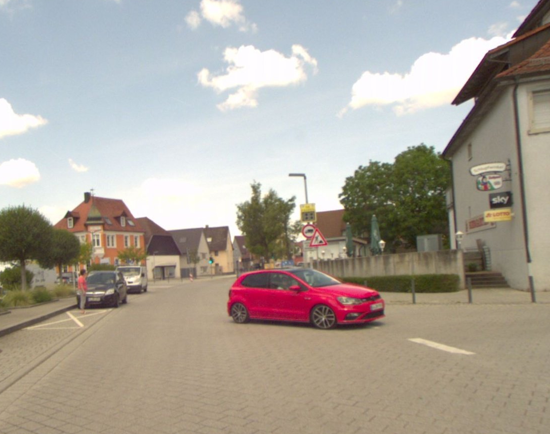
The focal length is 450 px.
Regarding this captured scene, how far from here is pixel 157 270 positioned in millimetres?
69560

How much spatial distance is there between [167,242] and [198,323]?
62270 millimetres

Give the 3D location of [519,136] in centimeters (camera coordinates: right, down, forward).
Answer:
(789, -255, 1798)

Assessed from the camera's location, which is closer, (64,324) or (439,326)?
(439,326)

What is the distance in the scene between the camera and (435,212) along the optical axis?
60745 millimetres

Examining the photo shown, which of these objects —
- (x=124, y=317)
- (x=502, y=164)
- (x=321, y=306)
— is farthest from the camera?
(x=502, y=164)

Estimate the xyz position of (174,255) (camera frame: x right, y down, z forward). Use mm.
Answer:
(-17174, 6405, 73253)

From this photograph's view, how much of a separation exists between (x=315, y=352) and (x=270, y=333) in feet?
8.21

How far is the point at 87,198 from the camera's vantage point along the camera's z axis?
63.4 metres

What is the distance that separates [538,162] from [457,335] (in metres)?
10.4

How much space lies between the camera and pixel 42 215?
19.9 meters

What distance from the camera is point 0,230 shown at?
18304 millimetres

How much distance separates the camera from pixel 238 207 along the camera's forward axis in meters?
30.0

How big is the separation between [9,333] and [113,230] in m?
53.8

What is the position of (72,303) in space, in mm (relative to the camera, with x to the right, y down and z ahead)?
(-9707, 4045, 19756)

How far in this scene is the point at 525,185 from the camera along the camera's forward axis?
700 inches

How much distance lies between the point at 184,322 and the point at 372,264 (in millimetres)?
12926

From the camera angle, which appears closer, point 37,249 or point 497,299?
point 497,299

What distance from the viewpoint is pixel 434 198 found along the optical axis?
2371 inches

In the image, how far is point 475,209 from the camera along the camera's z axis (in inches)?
980

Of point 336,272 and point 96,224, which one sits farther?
point 96,224

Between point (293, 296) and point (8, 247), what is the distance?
46.0 ft

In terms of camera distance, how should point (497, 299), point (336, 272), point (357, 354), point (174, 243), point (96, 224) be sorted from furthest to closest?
point (174, 243) > point (96, 224) > point (336, 272) > point (497, 299) > point (357, 354)
